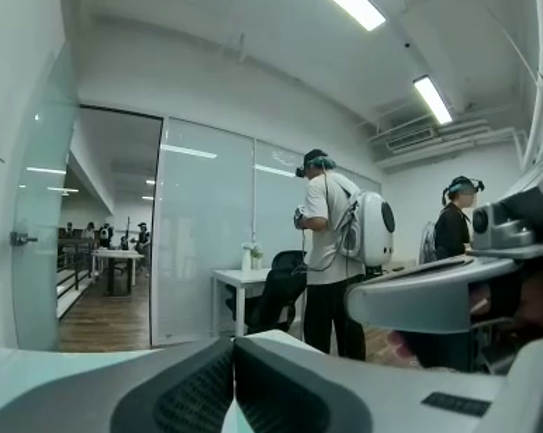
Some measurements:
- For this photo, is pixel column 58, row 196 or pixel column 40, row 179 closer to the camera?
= pixel column 40, row 179
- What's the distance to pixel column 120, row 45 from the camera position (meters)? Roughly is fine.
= 1.6
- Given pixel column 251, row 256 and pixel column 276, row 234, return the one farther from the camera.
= pixel column 276, row 234
